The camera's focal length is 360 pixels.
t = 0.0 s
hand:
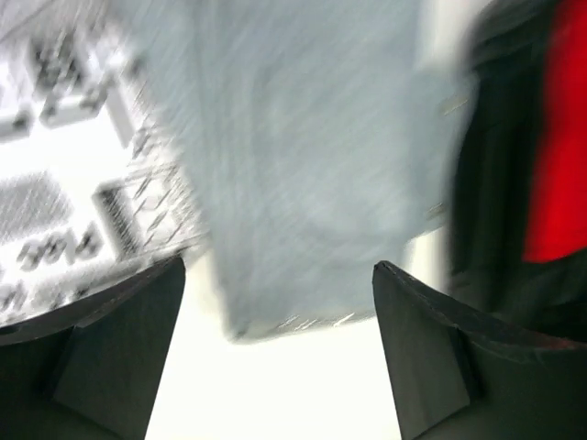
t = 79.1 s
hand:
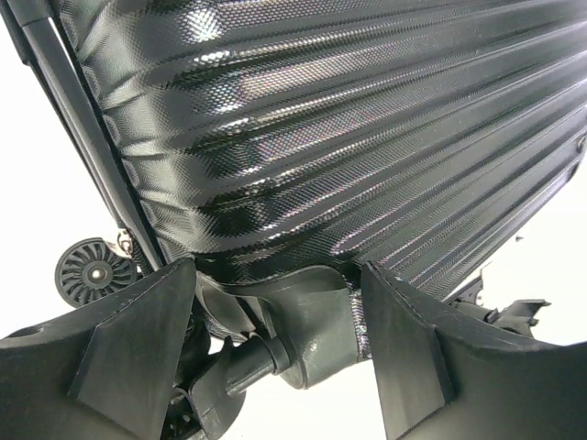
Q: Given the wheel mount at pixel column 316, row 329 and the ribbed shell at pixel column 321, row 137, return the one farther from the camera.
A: The wheel mount.
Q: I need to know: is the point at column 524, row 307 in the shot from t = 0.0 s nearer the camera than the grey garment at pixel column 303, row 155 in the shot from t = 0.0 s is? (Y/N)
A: N.
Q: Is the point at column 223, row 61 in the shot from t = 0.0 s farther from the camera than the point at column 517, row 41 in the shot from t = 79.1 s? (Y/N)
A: Y.
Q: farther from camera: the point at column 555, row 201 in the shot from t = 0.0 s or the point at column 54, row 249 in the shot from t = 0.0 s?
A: The point at column 555, row 201 in the shot from t = 0.0 s.
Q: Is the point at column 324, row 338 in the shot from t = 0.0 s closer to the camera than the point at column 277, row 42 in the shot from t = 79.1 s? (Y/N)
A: N.
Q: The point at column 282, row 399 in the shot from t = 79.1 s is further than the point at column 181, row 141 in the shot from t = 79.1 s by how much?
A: 276 millimetres.
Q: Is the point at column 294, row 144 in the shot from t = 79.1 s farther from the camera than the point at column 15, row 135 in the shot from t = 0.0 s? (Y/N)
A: N.
